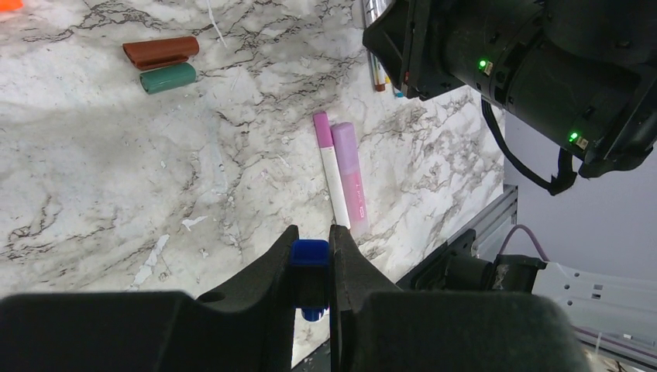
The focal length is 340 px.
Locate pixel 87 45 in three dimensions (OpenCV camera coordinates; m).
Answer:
(-0.131, -0.077, 0.177)

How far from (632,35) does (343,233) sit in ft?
0.393

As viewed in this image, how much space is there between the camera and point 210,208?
24.0cm

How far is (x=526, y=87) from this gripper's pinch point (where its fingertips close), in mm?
122

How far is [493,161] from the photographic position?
0.629 metres

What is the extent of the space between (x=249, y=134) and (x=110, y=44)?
0.330 feet

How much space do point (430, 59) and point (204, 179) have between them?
17.0 cm

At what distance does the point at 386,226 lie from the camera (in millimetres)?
404

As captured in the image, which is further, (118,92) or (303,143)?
(303,143)

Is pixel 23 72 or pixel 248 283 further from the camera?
pixel 23 72

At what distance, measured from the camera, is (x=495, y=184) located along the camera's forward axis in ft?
2.131

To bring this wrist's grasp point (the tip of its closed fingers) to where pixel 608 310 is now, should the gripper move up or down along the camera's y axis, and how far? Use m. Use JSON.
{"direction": "down", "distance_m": 0.104}

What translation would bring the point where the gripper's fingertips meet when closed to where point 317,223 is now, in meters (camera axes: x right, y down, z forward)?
(-0.006, 0.013, 0.170)

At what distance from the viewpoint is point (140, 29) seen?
194mm

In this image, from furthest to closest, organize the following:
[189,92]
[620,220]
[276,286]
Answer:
1. [620,220]
2. [189,92]
3. [276,286]

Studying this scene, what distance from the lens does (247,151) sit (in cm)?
25.5

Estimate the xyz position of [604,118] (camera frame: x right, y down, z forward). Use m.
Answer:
(0.114, -0.030, 0.138)

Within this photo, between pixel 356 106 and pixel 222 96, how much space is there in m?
0.144

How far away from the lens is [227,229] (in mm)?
252

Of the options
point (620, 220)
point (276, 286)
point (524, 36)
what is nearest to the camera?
point (276, 286)

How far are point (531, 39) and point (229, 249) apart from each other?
23.0 cm

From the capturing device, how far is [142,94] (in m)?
0.199

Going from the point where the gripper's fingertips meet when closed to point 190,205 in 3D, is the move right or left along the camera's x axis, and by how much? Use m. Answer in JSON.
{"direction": "left", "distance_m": 0.089}

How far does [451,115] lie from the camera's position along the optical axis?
18.99 inches

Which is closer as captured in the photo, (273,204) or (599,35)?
(599,35)

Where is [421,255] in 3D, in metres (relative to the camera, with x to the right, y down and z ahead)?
(0.128, 0.092, 0.476)

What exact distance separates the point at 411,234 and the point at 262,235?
0.776 feet
